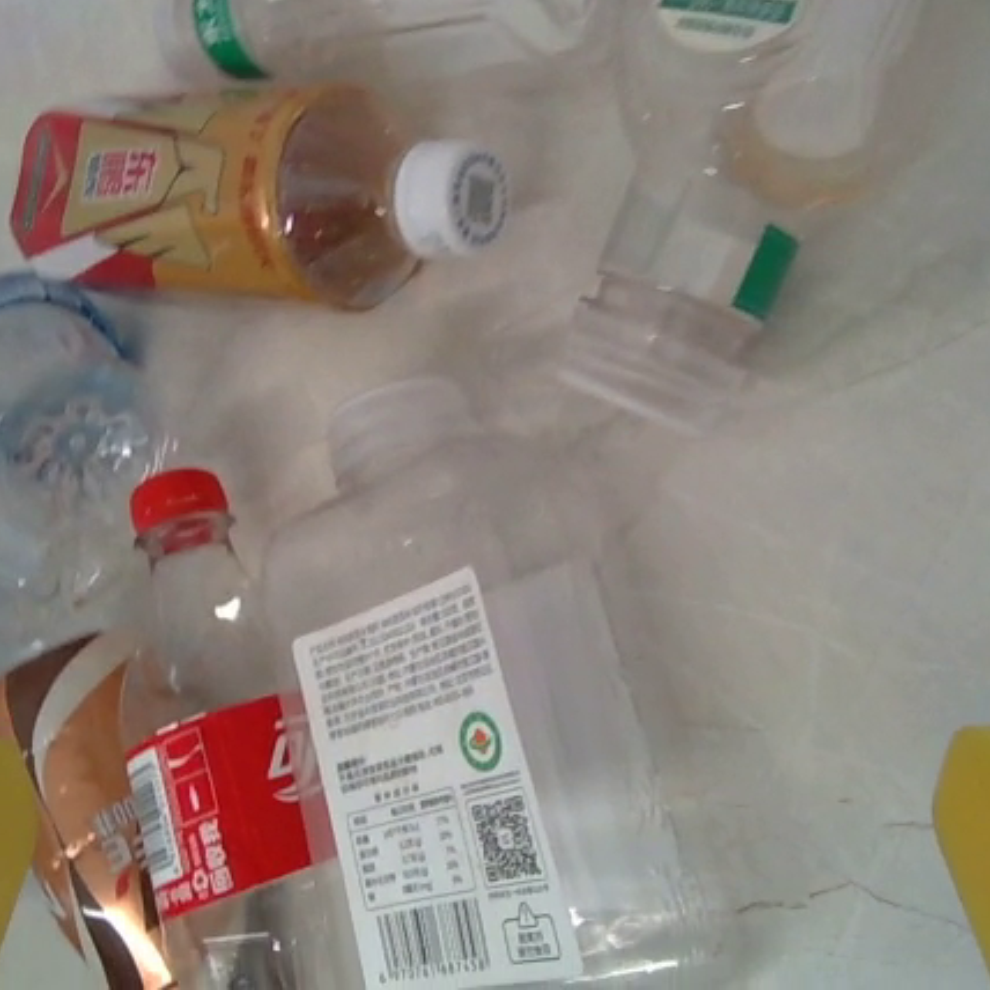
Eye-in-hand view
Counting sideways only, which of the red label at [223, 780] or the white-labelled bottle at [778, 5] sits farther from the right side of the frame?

the red label

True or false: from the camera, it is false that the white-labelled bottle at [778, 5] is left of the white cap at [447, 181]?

true

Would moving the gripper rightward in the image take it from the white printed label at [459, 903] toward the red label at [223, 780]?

no

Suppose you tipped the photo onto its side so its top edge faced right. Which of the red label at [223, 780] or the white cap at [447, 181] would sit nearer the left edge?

the red label

